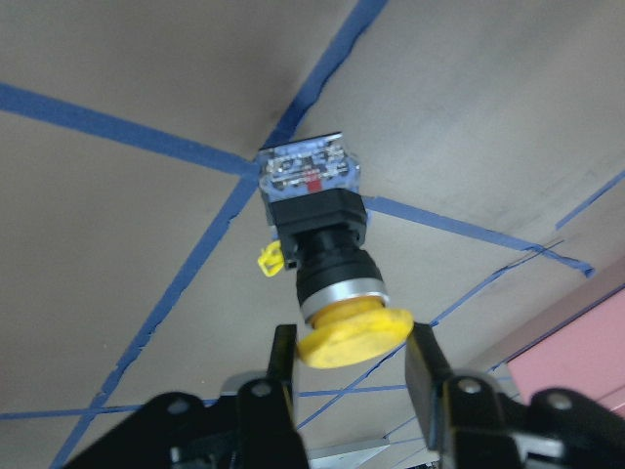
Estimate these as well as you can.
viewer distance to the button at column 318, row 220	0.15 m.
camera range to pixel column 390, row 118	0.20 m.
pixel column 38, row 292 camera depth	0.21 m.
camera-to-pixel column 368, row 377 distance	0.46 m.
